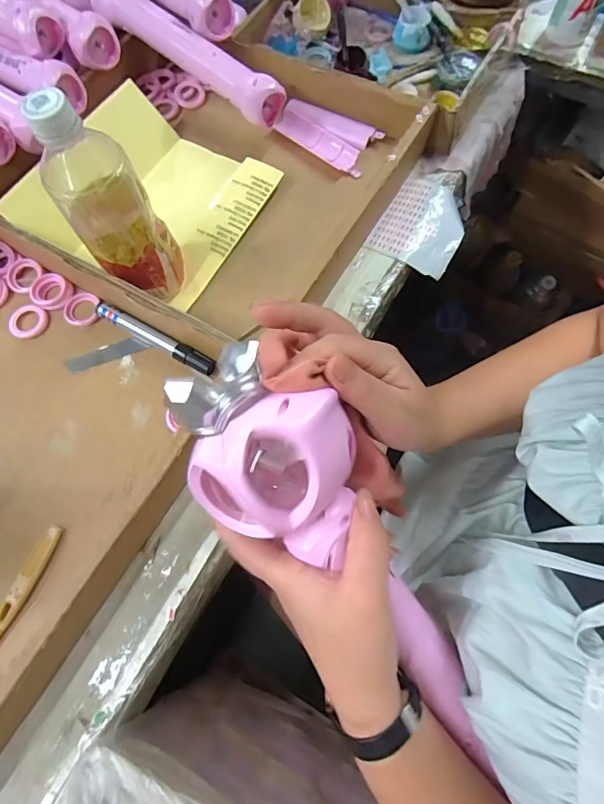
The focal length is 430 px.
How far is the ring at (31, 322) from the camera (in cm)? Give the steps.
Opposite edges: (7, 321), (49, 321)
Real span parallel to the image plane ≈ 4.1 cm
Span in the image = 49 − 7 = 42 px
Distance = focal length × real span / span in the image = 430 × 4.1 / 42 = 42.0 cm
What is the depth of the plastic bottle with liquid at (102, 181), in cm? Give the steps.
Opposite edges: (33, 93), (171, 300)
Real span parallel to the image plane ≈ 21.0 cm
Span in the image = √((171 − 33)² + (300 − 93)²) = 249 px
Distance = focal length × real span / span in the image = 430 × 21.0 / 249 = 36.3 cm
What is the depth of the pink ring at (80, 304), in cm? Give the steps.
Opposite edges: (62, 315), (98, 315)
Real span parallel to the image plane ≈ 3.5 cm
Span in the image = 98 − 62 = 36 px
Distance = focal length × real span / span in the image = 430 × 3.5 / 36 = 41.8 cm
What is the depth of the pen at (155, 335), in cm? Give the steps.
Opposite edges: (95, 308), (215, 370)
Real span parallel to the image plane ≈ 13.0 cm
Span in the image = √((215 − 95)² + (370 − 308)²) = 135 px
Distance = focal length × real span / span in the image = 430 × 13.0 / 135 = 41.4 cm
